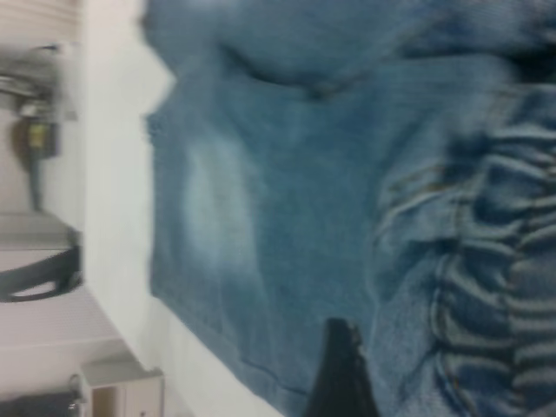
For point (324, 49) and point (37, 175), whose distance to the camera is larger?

point (37, 175)

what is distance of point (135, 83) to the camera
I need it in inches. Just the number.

22.8

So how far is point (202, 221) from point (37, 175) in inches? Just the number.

92.5

